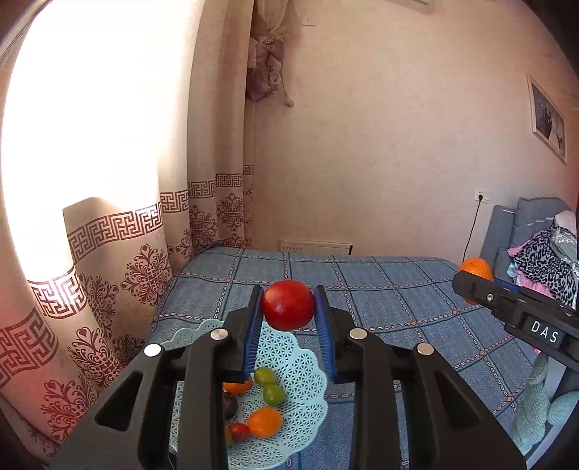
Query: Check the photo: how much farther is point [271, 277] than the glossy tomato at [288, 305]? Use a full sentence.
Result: With the glossy tomato at [288, 305] set to zero depth, point [271, 277] sits at 15.1 inches.
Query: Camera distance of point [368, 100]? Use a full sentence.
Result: Point [368, 100] appears at a camera distance of 37.7 inches.
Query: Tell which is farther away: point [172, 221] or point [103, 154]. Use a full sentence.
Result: In terms of distance to the camera, between point [172, 221] and point [103, 154] the larger belongs to point [172, 221].
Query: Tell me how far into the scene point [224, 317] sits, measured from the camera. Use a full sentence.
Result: From the lens, point [224, 317] is about 14.4 inches away.
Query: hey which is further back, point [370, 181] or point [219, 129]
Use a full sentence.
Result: Depth comparison of point [370, 181] and point [219, 129]: the farther is point [370, 181].
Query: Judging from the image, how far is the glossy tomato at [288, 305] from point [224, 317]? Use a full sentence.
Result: Between the glossy tomato at [288, 305] and point [224, 317], the distance is 12.0 inches.
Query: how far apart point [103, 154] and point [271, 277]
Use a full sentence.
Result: Measured point to point, point [103, 154] and point [271, 277] are 16.7 inches apart.
